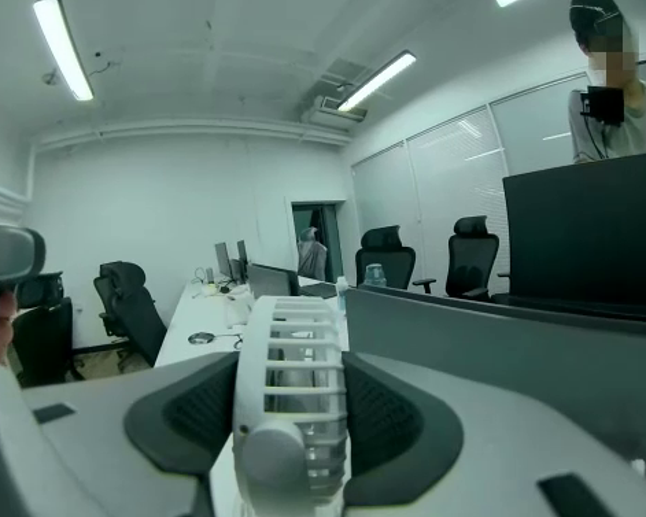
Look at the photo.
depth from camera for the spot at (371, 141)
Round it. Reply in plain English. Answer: Maybe 3.0 m.
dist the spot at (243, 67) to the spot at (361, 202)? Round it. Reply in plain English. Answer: roughly 2.7 m
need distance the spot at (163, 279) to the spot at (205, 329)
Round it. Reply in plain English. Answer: Around 1.9 m, point to point.
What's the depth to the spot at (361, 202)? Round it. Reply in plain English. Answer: It's 3.5 m away.
